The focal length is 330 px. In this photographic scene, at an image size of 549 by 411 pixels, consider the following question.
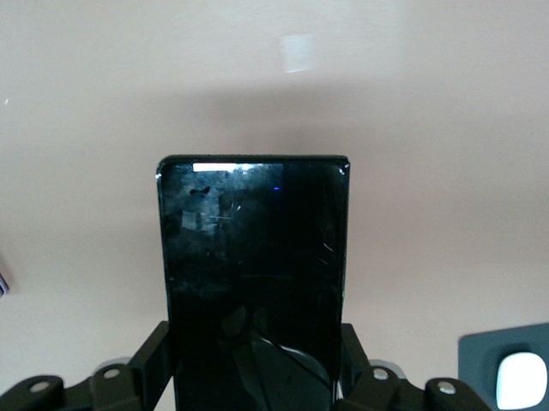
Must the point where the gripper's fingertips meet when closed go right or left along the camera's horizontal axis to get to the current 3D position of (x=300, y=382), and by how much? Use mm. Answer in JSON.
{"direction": "right", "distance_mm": 20}

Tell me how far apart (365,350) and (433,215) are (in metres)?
0.214

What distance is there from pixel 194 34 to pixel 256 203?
240 millimetres

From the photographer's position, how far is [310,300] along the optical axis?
0.126 m

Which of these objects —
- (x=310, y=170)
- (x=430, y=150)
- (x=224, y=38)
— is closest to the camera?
(x=310, y=170)

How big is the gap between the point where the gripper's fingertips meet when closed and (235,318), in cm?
4.1

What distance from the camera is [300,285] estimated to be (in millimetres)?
125

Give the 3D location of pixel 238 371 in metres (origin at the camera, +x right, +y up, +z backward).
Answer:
(-0.016, -0.065, -0.133)

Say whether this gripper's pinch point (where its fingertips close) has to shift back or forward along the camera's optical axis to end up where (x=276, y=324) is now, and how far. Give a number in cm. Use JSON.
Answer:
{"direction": "back", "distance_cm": 3.6}

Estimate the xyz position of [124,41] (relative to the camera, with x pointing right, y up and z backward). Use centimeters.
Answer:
(-13.6, 15.0, -29.4)

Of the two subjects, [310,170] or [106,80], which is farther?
[106,80]

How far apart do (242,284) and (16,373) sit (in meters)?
0.552

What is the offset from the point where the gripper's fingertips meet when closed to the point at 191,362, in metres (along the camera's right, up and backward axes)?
(-0.024, 0.000, 0.031)

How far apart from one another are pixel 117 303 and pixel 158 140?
22.7cm

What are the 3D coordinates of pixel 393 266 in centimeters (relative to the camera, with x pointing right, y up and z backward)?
(13.9, -6.9, -39.6)

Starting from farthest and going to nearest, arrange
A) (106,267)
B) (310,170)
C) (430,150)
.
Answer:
(106,267) → (430,150) → (310,170)

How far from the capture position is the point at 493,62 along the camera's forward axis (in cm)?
30.0

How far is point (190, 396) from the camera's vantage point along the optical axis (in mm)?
137

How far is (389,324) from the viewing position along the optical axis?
17.13 inches

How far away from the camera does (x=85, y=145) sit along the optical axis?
0.335 metres

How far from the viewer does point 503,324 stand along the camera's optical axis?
1.422ft

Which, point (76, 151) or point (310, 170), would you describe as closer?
point (310, 170)

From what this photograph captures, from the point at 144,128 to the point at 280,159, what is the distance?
0.848 ft

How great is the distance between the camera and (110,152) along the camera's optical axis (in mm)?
338

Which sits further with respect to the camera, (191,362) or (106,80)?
(106,80)

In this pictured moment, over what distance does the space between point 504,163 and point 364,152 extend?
14.7 cm

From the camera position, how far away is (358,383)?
10.5 centimetres
